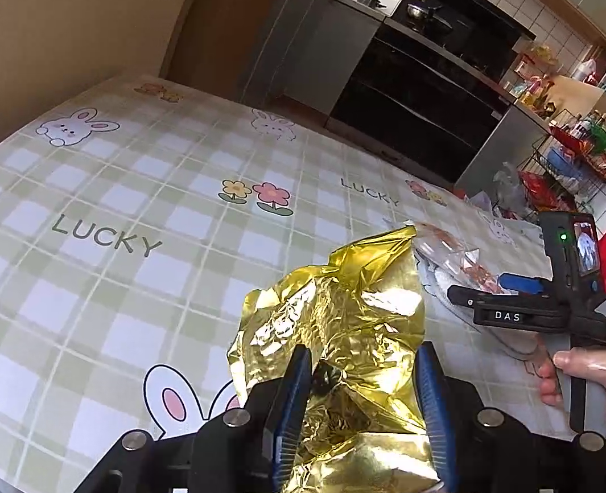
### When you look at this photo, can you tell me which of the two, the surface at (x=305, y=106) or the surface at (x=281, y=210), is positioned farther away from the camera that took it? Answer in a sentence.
From the camera's viewpoint, the farther of the surface at (x=305, y=106) and the surface at (x=281, y=210) is the surface at (x=305, y=106).

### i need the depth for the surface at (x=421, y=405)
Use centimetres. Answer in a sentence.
Along the camera's viewing axis, the surface at (x=421, y=405) is 10.3 cm out.

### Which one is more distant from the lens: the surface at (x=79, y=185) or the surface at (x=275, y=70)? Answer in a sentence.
Between the surface at (x=79, y=185) and the surface at (x=275, y=70), the greater distance from the camera belongs to the surface at (x=275, y=70).

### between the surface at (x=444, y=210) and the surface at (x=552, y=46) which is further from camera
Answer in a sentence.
Looking at the surface at (x=444, y=210) and the surface at (x=552, y=46), the one further back is the surface at (x=552, y=46).

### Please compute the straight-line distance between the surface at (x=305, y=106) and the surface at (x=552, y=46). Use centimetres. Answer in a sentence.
The estimated distance from the surface at (x=552, y=46) to the surface at (x=305, y=106) is 193.0 cm.

